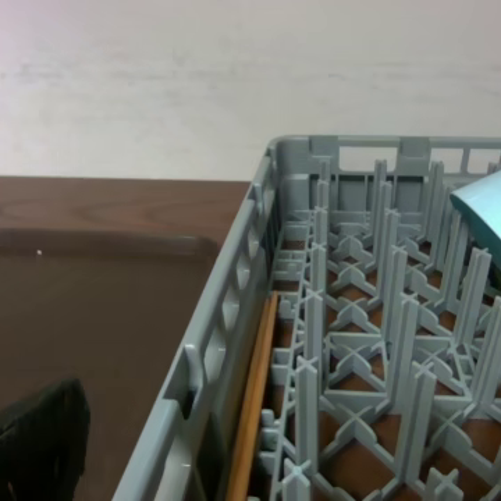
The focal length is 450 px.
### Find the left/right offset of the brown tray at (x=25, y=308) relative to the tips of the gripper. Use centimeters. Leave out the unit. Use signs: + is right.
-23.8

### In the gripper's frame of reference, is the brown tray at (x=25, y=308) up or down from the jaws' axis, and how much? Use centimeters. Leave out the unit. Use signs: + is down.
13.5

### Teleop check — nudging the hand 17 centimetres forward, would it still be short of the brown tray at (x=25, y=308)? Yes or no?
yes

